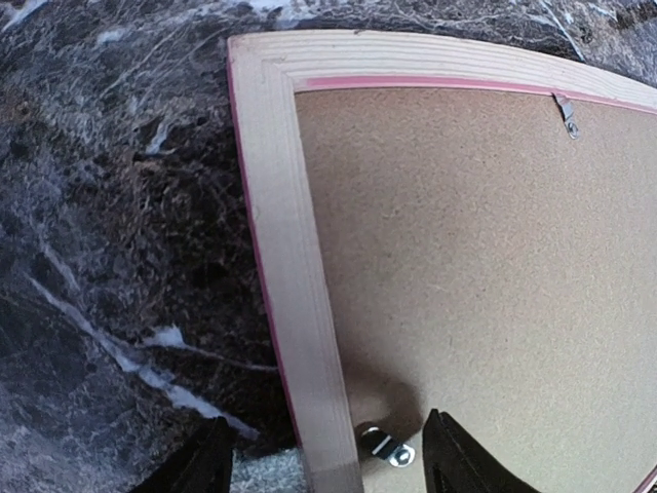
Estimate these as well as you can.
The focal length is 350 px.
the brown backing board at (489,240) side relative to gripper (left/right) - Right
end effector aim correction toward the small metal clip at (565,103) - Right: 10.5 centimetres, up: 9.6 centimetres
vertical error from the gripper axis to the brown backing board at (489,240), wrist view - Up: 4.4 centimetres
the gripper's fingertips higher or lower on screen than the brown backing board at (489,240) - Lower
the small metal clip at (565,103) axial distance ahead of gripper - 7.3 centimetres
